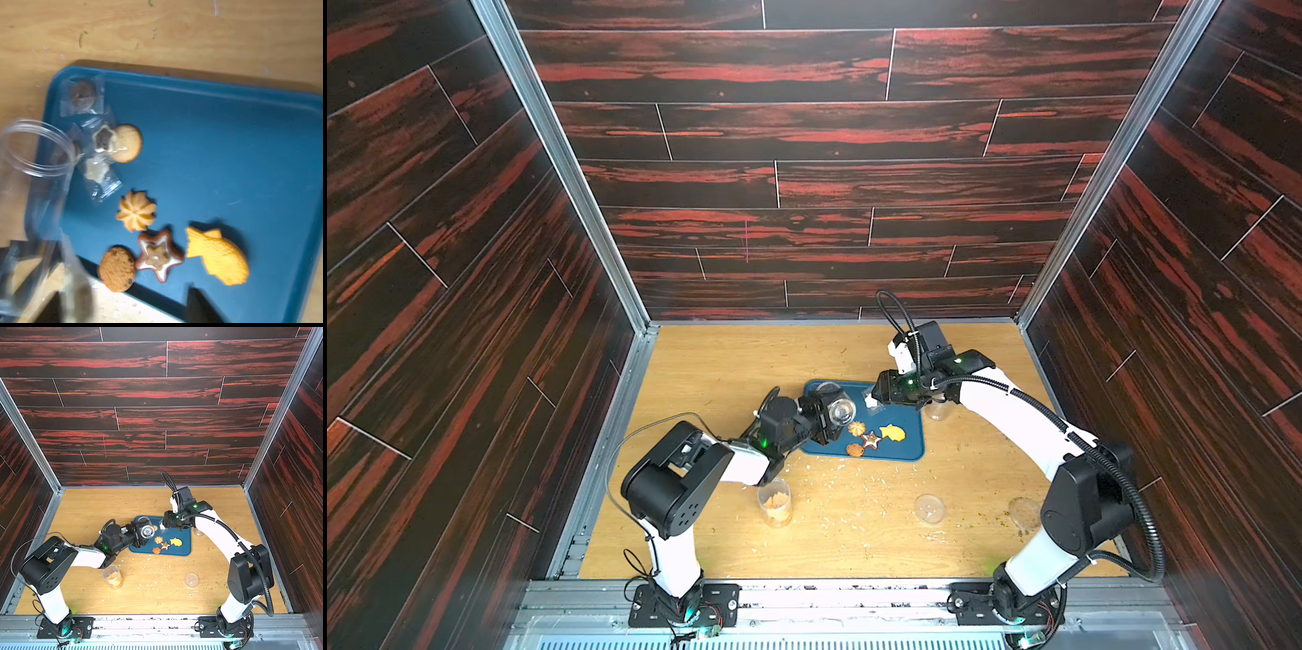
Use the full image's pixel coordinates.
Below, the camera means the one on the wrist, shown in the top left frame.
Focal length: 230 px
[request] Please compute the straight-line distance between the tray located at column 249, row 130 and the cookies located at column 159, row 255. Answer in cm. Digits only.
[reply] 14.0
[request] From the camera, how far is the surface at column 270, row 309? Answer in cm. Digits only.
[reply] 22.2
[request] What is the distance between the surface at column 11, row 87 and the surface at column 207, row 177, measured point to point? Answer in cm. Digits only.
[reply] 28.9
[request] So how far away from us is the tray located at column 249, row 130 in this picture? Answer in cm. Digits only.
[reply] 23.3
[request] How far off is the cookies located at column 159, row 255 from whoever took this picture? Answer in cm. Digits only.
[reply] 22.3
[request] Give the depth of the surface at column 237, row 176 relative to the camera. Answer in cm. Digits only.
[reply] 23.2
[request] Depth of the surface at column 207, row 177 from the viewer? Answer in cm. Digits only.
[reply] 23.7
